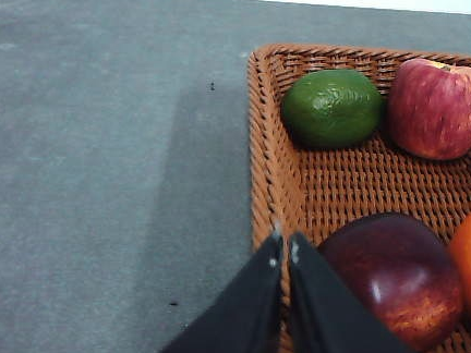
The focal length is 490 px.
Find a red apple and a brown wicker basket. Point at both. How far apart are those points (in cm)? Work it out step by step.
Red apple: at (436, 100), depth ≈ 33.4 cm
Brown wicker basket: at (309, 191), depth ≈ 32.7 cm
Offset in the image plane ≈ 10.5 cm
Depth offset = 33.4 - 32.7 = 0.7 cm
Distance = √(offset in the image plane² + depth offset²) = √(10.5² + 0.7²) = 10.5 cm
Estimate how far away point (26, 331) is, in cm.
23.5
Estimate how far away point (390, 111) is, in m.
0.36
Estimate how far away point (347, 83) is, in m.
0.35
